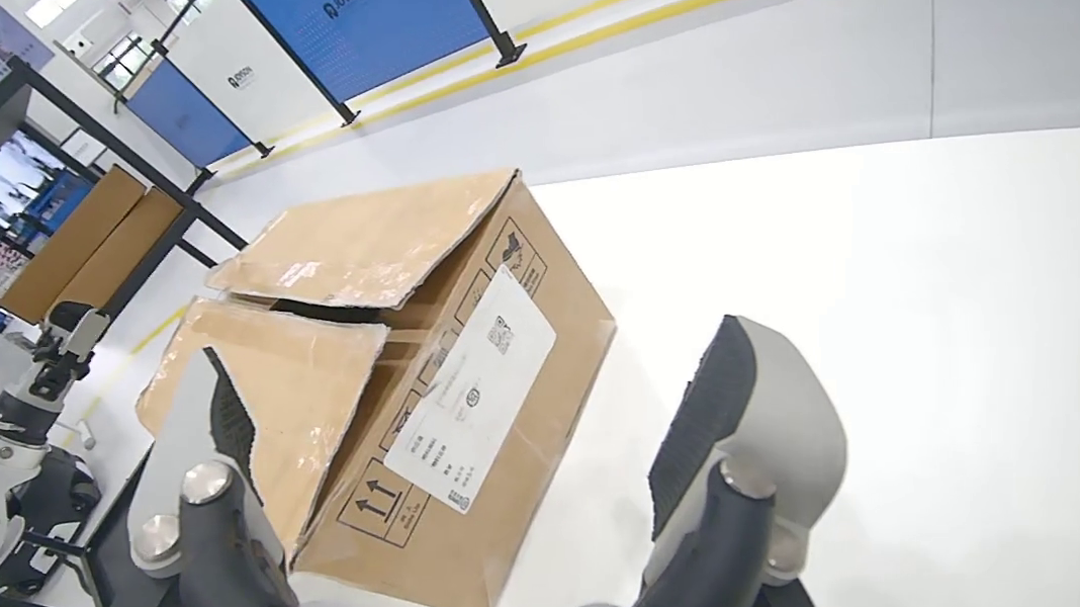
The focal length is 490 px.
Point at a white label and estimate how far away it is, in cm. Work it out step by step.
Position in the image: (448, 444)
Edges: (423, 489), (533, 303)
Span in the image = √((533 − 423)² + (489 − 303)²) = 216 px
True span ≈ 12.3 cm
Depth = focal length × true span ÷ span in the image = 490 × 12.3 ÷ 216 = 27.9 cm
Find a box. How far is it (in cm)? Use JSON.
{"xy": [412, 348], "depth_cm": 25.1}
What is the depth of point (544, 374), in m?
0.32
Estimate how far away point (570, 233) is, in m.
0.49
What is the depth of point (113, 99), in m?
3.29
